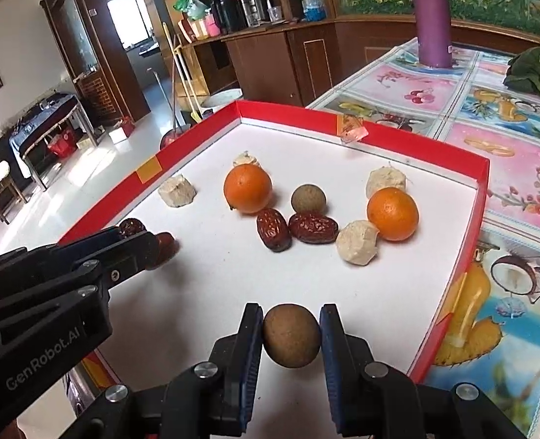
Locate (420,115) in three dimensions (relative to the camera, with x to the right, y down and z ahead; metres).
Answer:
(0.167, -0.120, 0.297)

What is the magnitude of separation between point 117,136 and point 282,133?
3.179m

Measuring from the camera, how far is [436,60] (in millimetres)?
405

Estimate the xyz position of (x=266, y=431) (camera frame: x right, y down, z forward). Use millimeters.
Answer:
(-3, 97, 114)

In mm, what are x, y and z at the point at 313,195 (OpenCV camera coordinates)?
(28, -16, 191)

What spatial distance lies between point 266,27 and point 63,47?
3.875m

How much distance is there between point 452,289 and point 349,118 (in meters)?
0.164

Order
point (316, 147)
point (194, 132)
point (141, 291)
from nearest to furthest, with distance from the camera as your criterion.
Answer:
point (141, 291) < point (316, 147) < point (194, 132)

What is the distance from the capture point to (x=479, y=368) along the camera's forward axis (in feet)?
0.359

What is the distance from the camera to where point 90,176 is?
8.113 feet

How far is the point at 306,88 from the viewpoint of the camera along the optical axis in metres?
1.451

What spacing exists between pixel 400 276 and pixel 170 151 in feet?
0.754

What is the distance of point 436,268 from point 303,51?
1.438 metres

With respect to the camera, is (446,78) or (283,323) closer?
(283,323)

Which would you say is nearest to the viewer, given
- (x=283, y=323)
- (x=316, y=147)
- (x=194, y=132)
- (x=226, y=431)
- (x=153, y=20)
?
(x=226, y=431)

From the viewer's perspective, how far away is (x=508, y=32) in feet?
2.380

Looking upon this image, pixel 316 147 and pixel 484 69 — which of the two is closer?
pixel 316 147

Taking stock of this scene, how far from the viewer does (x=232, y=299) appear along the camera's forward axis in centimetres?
17.1

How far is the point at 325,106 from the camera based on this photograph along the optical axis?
0.332m

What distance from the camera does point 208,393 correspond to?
7.1 centimetres

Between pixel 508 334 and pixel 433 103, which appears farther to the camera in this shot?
pixel 433 103

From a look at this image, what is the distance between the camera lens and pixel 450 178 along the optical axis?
0.675 feet

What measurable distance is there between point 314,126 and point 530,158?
21.8cm
